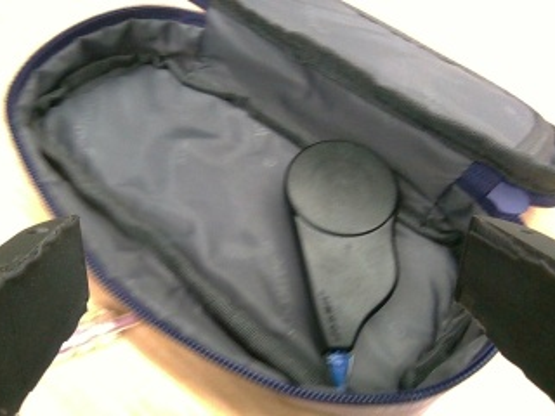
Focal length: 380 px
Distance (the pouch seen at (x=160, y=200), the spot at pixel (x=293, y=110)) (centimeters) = 8.1
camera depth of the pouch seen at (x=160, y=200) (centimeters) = 16.5
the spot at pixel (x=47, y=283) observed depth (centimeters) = 6.8
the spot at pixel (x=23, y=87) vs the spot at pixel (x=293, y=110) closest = spot at pixel (x=23, y=87)
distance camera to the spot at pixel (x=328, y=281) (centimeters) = 14.6
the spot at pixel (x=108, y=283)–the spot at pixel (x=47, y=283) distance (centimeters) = 6.2
